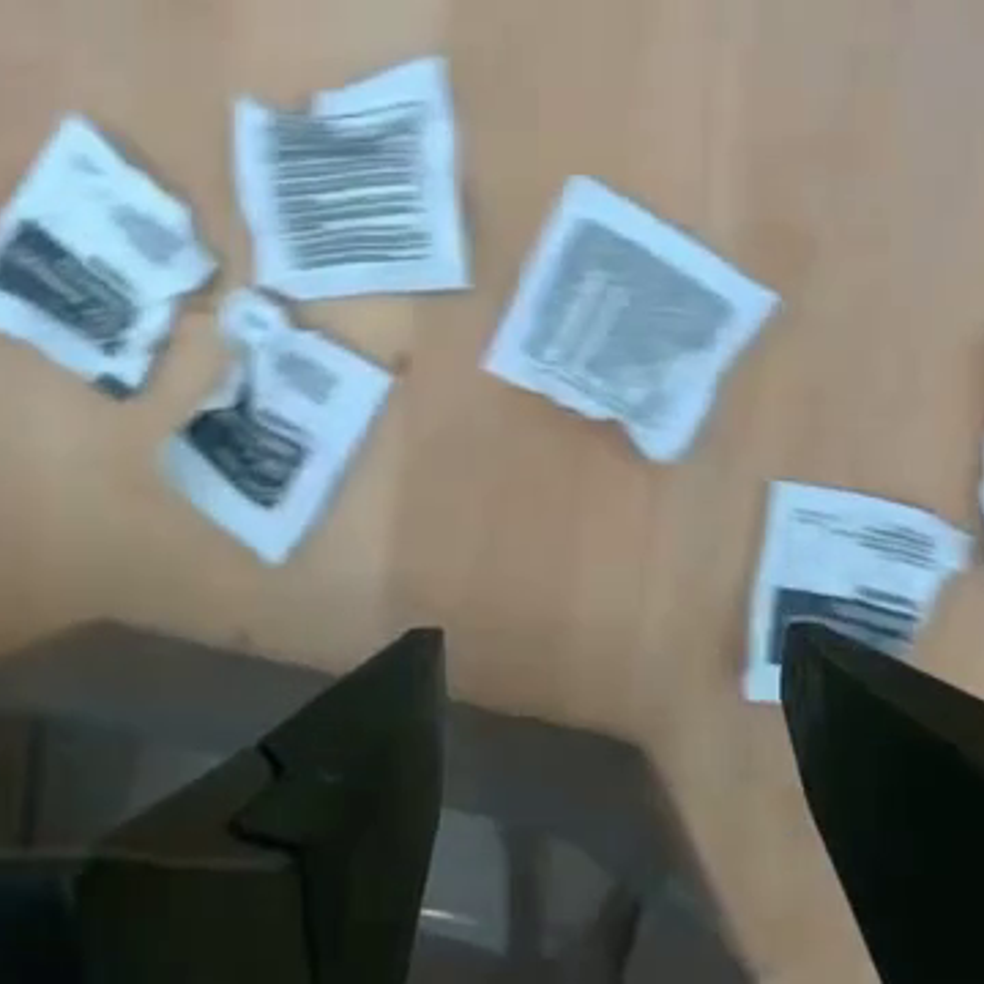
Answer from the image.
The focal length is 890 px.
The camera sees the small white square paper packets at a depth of 20.6 cm.
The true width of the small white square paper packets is 5.2 cm.
